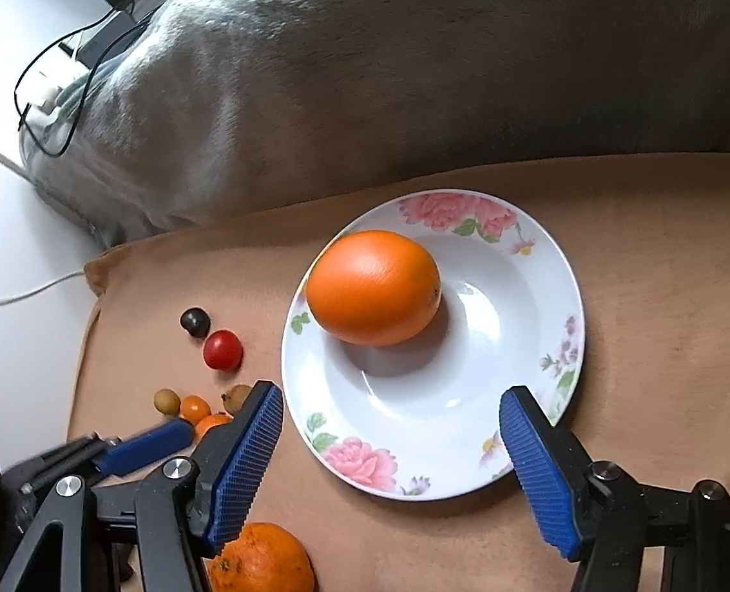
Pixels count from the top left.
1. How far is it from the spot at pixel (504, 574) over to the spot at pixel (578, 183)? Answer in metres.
0.232
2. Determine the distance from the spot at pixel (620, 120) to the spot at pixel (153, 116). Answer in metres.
0.303
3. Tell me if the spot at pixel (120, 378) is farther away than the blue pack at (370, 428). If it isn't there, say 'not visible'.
not visible
